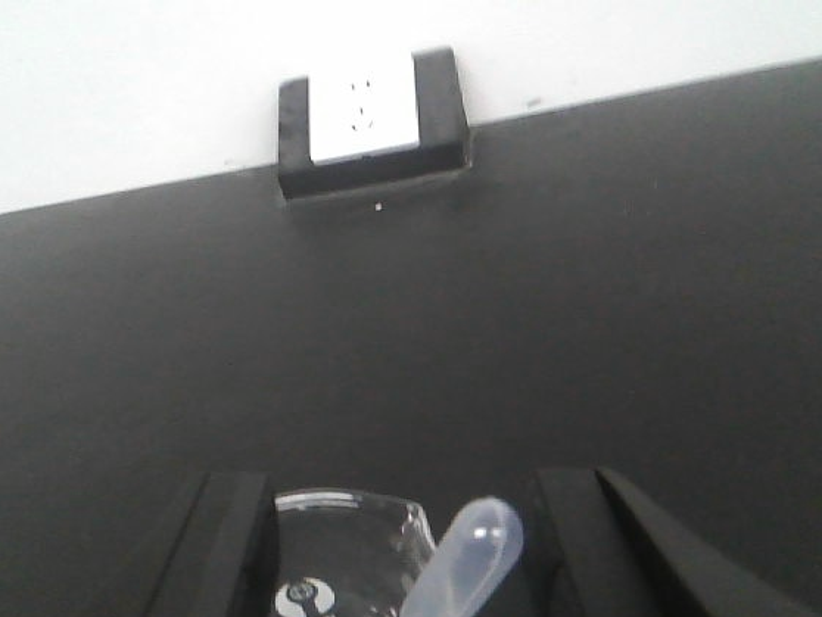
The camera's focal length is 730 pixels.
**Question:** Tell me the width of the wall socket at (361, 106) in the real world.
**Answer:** Looks like 83mm.

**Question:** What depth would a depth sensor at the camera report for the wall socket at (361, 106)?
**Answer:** The camera is 561mm from the wall socket at (361, 106).

